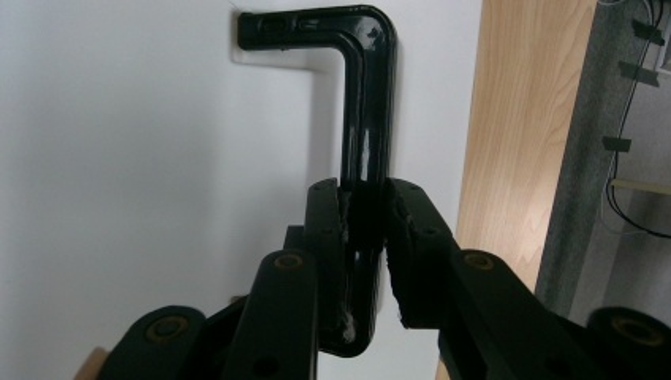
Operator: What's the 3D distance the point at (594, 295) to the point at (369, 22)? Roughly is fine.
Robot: 1579 millimeters.
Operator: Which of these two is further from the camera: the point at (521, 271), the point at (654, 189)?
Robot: The point at (654, 189).
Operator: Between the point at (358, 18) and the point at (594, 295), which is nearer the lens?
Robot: The point at (358, 18).
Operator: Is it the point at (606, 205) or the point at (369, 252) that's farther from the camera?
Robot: The point at (606, 205).
